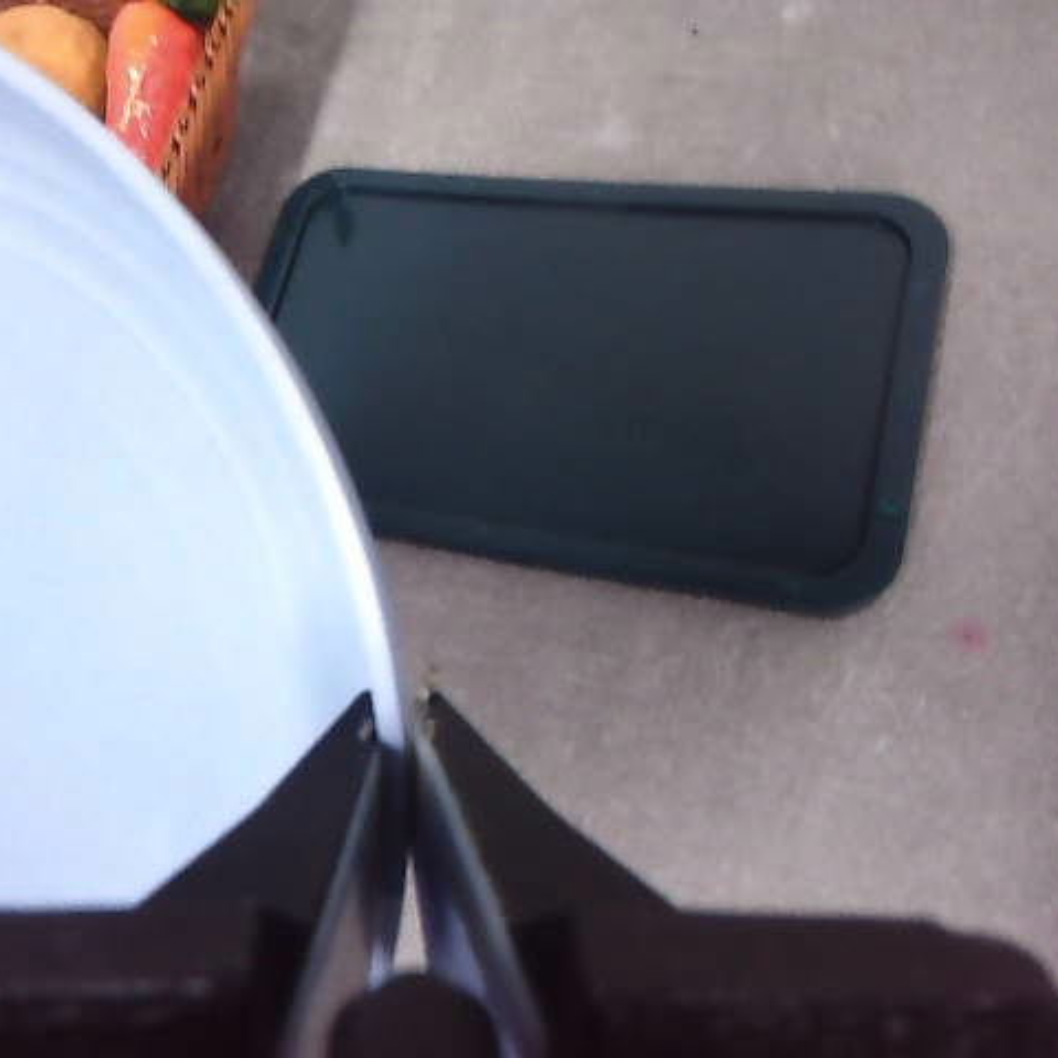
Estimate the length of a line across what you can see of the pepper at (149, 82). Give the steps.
Real size: about 3.7 cm
Endpoints: (106, 68), (187, 96)
Apparent size = sqrt((187 - 106)^2 + (96 - 68)^2) = 86 px
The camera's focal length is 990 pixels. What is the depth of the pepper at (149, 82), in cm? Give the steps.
Depth = focal length * real size / apparent size = 990 * 3.7 / 86 = 42.6 cm
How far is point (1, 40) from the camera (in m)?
0.443
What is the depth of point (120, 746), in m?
0.177
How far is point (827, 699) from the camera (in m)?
0.328
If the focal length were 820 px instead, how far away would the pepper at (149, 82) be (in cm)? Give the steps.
Depth = focal length * real size / apparent size = 820 * 3.7 / 86 = 35.3 cm
